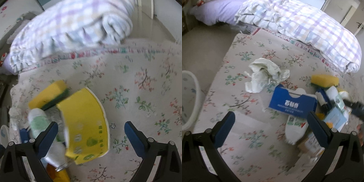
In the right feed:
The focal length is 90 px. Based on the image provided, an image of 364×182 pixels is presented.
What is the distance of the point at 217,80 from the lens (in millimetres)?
179

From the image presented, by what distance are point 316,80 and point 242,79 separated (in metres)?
0.202

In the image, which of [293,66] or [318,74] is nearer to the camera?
[293,66]

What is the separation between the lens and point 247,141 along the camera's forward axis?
147 millimetres

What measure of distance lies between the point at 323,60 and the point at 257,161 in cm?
42.2

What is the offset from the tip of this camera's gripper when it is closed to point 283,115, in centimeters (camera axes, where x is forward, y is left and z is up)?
(5.8, -2.8, -2.5)

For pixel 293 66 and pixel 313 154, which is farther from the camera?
pixel 293 66

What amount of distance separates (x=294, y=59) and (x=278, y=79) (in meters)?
0.119

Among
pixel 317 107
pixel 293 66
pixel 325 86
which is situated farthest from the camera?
pixel 293 66

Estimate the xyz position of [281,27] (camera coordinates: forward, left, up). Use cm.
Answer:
(27.8, -3.7, 25.8)

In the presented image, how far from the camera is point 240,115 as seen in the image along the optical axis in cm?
16.5

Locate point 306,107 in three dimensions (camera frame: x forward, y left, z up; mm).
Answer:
(161, -66, -34)

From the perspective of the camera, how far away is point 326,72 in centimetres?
29.8

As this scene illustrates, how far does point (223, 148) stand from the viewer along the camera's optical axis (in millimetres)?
126

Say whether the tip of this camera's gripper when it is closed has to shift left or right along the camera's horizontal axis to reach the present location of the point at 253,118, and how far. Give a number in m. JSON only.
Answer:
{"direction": "left", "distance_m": 0.037}

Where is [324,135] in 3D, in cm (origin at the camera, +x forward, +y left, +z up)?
(6.3, -4.9, -4.3)

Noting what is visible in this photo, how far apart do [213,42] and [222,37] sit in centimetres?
11.8

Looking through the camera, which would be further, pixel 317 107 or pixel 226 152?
pixel 317 107

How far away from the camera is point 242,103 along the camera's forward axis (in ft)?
0.578

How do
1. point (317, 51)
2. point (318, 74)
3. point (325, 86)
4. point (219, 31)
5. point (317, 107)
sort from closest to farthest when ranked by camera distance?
1. point (325, 86)
2. point (317, 107)
3. point (318, 74)
4. point (317, 51)
5. point (219, 31)

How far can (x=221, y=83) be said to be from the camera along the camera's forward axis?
0.178 m

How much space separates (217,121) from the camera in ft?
0.474

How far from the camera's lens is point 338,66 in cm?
30.8

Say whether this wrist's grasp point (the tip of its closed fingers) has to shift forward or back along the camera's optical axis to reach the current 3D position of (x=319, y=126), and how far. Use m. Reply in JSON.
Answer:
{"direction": "back", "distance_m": 0.057}

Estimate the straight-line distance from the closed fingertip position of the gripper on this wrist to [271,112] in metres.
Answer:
0.056

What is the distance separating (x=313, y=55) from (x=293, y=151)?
350 millimetres

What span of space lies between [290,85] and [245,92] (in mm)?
116
